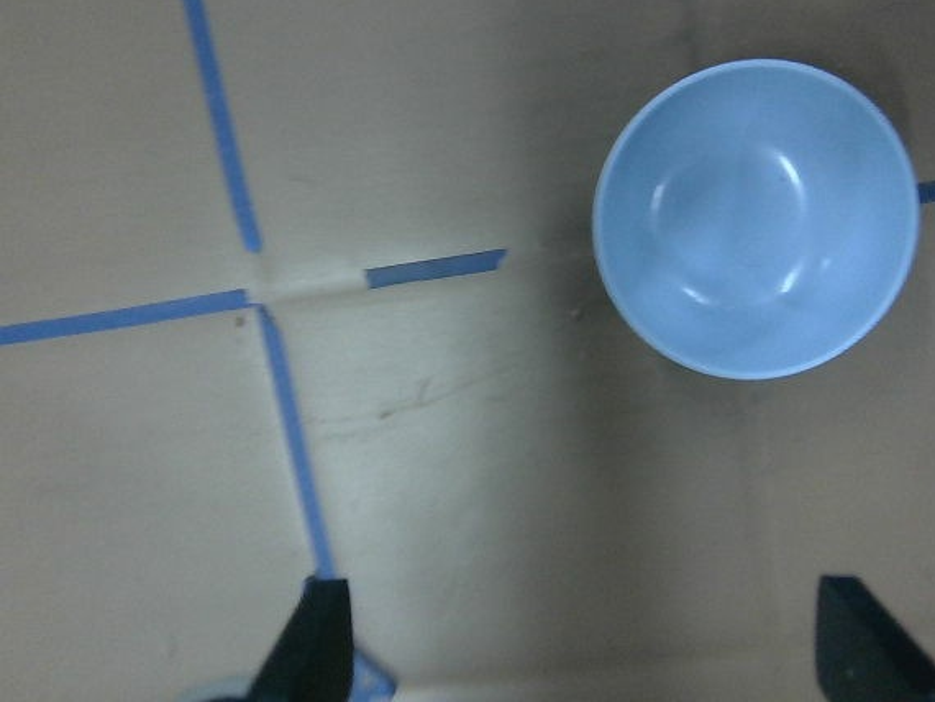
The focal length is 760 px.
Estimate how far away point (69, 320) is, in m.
0.36
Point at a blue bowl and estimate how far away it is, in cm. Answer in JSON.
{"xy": [757, 202], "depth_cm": 32.8}
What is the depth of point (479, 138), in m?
0.34
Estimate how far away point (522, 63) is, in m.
0.34
